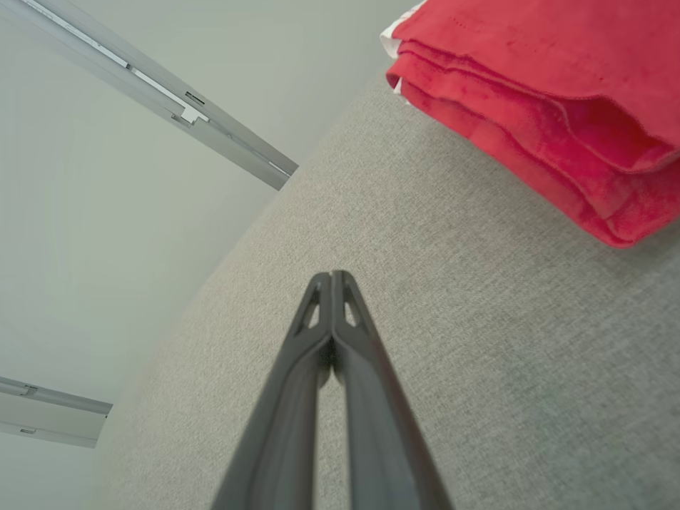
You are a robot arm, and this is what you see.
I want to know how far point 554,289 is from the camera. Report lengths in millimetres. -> 137 millimetres
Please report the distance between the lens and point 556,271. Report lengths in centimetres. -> 13.9 centimetres
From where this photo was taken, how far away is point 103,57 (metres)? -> 0.518 metres
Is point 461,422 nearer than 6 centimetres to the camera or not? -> no
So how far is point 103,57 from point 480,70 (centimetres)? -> 62.4 centimetres
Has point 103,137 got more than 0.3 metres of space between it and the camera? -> yes
